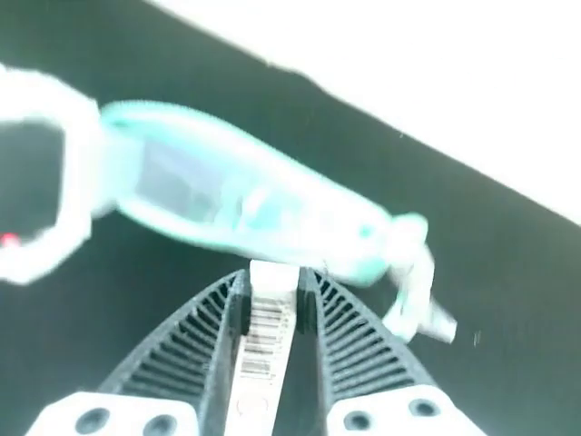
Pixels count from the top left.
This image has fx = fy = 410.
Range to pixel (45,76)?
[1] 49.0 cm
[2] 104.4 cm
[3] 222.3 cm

[1] 49.0 cm

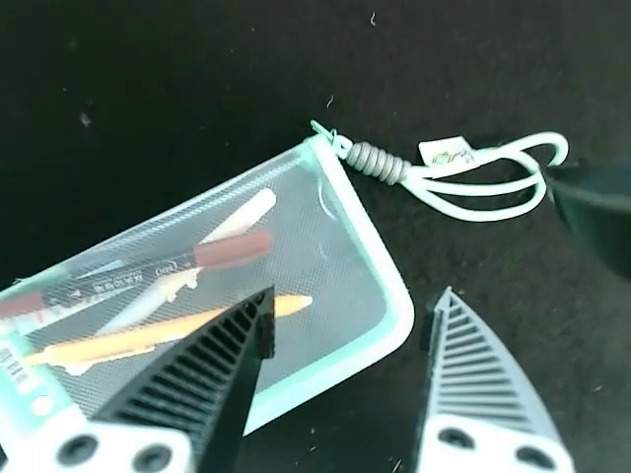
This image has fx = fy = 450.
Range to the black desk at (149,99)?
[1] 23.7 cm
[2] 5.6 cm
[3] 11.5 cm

[1] 23.7 cm

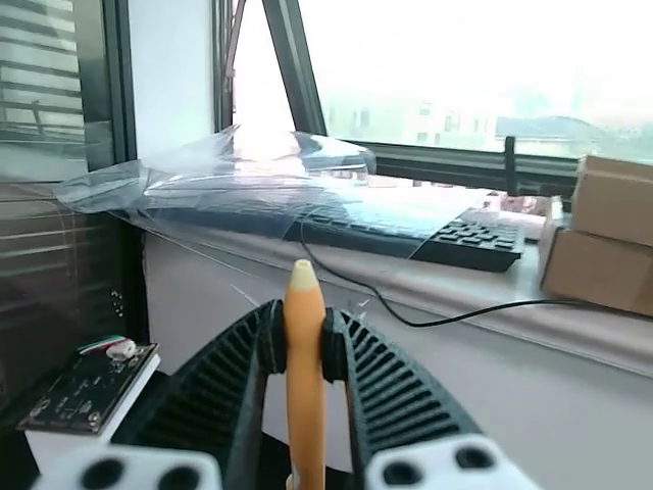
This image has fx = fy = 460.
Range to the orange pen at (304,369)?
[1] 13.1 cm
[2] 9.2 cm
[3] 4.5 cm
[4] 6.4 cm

[1] 13.1 cm

